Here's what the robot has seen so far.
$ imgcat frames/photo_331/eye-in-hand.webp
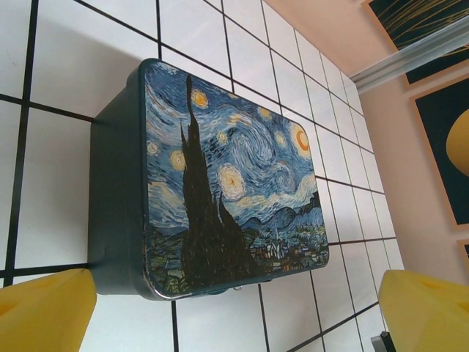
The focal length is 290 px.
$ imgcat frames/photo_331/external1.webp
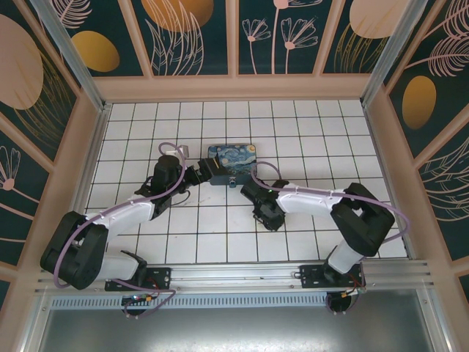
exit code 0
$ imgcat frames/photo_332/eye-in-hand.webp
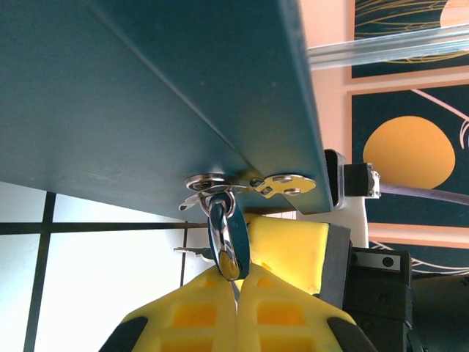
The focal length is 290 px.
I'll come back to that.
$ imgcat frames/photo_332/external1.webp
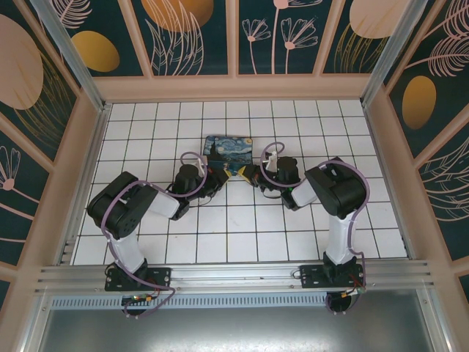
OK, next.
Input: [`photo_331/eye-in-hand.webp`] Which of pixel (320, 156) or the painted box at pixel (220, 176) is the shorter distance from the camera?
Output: Of the two, pixel (320, 156) and the painted box at pixel (220, 176), the one nearest the camera is the painted box at pixel (220, 176).
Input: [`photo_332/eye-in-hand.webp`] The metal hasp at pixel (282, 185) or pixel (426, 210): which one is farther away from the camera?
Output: In terms of distance to the camera, between the metal hasp at pixel (282, 185) and pixel (426, 210) the larger belongs to pixel (426, 210).
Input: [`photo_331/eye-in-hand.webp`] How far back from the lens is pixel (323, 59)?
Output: The distance between the lens and pixel (323, 59) is 620 millimeters.
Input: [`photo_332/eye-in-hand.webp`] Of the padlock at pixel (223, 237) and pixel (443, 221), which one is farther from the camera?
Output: When pixel (443, 221) and the padlock at pixel (223, 237) are compared by camera distance, the farther is pixel (443, 221).
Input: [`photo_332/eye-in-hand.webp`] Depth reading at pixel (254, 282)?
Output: The z-distance from the camera to pixel (254, 282) is 80 millimeters.
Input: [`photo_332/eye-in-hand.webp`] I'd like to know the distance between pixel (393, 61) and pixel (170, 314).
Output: Going straight from pixel (393, 61) to pixel (170, 314) covers 800 millimeters.
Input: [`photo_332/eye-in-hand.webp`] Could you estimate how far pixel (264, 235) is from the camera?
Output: As far as I can tell, pixel (264, 235) is 124 millimeters from the camera.
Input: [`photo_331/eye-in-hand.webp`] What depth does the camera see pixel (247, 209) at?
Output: Looking through the camera, pixel (247, 209) is about 184 millimeters away.
